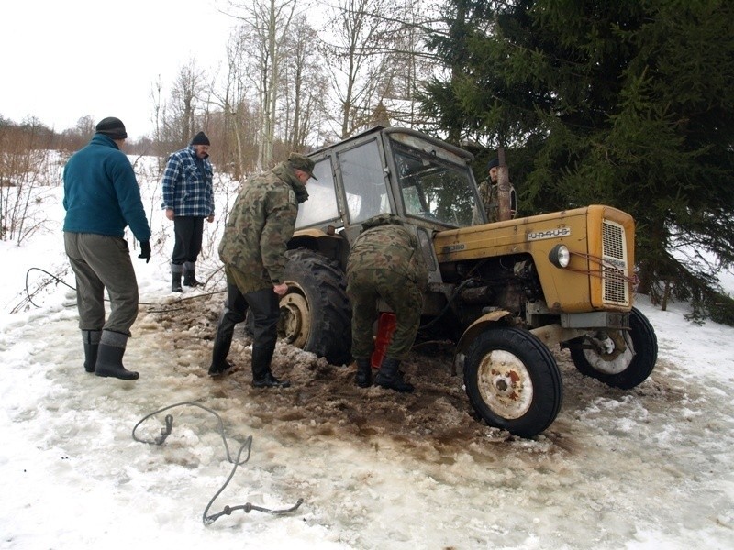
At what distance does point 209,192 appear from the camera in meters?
5.89

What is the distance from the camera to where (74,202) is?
346 centimetres

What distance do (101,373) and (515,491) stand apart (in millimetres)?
2777

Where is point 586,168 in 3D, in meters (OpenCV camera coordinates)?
(2.93, -1.43, 6.69)

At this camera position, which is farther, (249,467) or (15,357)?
(15,357)

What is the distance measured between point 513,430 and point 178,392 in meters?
2.23

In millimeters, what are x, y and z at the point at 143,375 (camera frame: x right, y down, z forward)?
(-1618, 728, 3631)

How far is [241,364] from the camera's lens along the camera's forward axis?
163 inches

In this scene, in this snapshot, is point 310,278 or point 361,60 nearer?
point 310,278

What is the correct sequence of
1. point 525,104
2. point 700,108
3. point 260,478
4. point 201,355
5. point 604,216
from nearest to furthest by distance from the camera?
point 260,478
point 604,216
point 201,355
point 700,108
point 525,104

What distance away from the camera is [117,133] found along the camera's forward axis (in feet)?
12.1

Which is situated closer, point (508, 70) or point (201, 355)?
point (201, 355)

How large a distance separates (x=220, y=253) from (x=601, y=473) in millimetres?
2898

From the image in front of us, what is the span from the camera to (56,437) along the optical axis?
8.64ft

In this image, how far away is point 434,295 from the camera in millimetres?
4230

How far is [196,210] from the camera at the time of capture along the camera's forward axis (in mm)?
5715

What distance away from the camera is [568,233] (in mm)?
3496

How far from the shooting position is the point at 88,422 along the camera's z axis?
2.82 meters

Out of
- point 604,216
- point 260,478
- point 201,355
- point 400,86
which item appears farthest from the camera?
point 400,86

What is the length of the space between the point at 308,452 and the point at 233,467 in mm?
446

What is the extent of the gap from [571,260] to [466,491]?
175 cm

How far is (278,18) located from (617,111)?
1311 centimetres

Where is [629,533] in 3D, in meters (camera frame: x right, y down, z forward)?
(1.19, 1.17, 2.27)
